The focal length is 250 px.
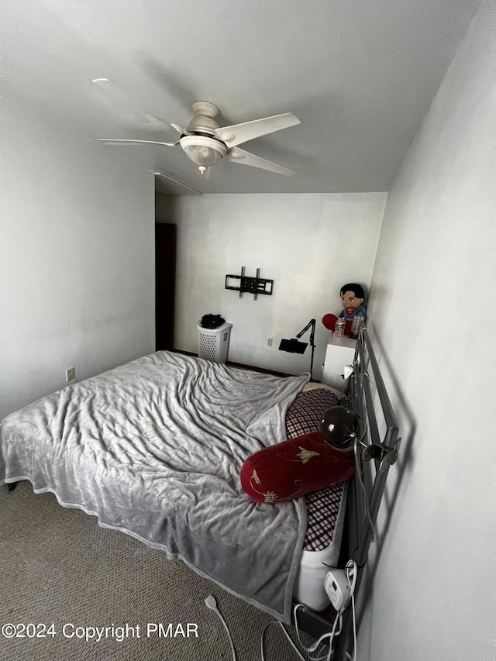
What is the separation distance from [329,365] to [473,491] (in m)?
2.10

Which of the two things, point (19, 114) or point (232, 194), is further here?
point (232, 194)

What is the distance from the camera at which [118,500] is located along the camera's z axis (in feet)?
4.22

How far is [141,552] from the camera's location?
1357 millimetres

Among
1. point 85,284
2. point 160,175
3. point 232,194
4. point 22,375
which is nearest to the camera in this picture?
point 22,375

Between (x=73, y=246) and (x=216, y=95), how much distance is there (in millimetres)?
1703

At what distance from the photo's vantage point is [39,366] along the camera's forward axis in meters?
2.11

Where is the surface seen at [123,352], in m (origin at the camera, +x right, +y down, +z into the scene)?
(-1.47, 0.27, 2.94)

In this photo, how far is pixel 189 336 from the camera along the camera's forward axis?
416cm

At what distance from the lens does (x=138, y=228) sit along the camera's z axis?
281 centimetres

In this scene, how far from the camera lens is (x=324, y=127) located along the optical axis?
1.58 m

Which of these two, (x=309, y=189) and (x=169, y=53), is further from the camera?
(x=309, y=189)

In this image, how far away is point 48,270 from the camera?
2047mm

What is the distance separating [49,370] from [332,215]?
3.42 m

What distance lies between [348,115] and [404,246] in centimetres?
85

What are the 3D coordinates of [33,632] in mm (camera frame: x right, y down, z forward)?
(-908, 1280, 1052)

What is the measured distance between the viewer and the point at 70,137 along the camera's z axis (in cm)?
204

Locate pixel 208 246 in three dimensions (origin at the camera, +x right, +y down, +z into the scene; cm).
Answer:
(-58, -126, 370)

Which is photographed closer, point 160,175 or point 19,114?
point 19,114

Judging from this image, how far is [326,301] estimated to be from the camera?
3.29 metres

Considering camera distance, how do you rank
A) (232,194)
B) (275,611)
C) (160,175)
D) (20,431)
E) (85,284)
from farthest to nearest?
(232,194)
(160,175)
(85,284)
(20,431)
(275,611)

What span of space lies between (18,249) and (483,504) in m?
2.65

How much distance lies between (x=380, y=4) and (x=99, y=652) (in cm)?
261
